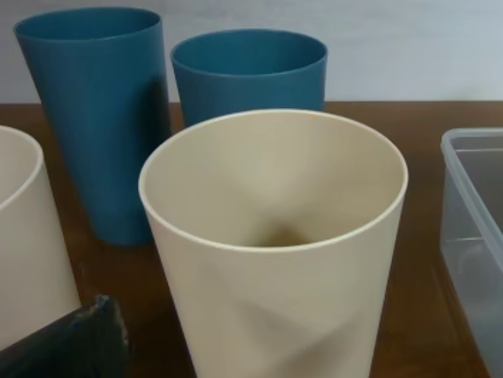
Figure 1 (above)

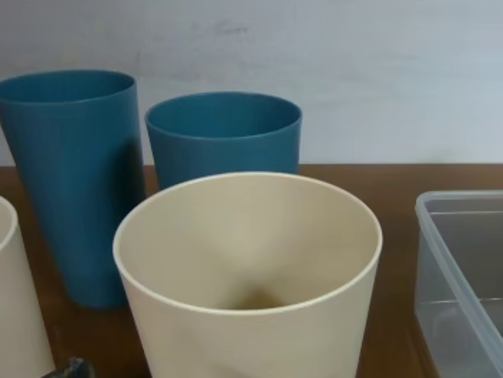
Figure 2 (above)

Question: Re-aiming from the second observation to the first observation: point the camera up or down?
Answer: down

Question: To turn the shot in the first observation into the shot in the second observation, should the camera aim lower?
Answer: no

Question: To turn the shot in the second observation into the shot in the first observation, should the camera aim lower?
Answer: yes

